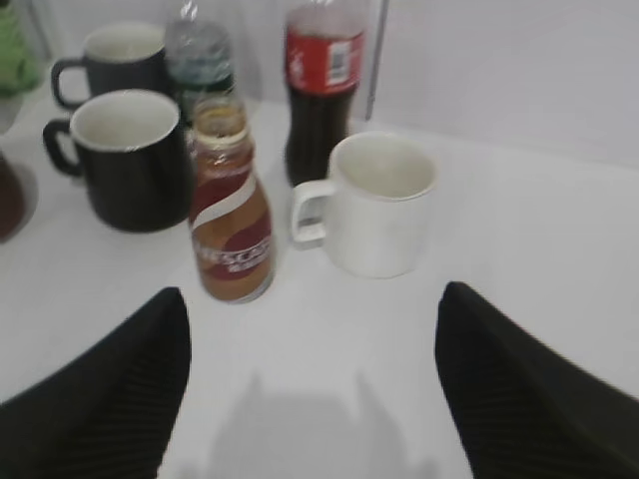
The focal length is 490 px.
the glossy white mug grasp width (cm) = 9.4
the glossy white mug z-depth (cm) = 31.4
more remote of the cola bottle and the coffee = cola bottle
